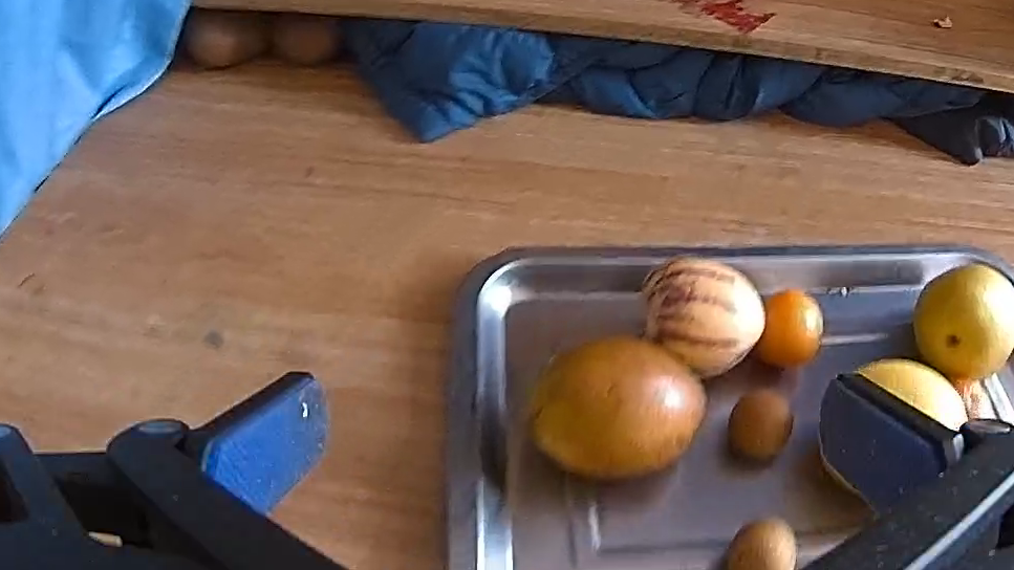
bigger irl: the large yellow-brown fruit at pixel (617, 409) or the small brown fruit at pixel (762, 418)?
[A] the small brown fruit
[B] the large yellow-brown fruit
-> B
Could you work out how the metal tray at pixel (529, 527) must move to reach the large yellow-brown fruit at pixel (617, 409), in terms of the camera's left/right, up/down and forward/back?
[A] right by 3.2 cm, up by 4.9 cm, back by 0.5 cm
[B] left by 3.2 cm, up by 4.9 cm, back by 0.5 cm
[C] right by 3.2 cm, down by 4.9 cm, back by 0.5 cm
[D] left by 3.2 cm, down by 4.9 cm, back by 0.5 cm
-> A
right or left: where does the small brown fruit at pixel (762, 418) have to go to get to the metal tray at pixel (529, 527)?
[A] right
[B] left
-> B
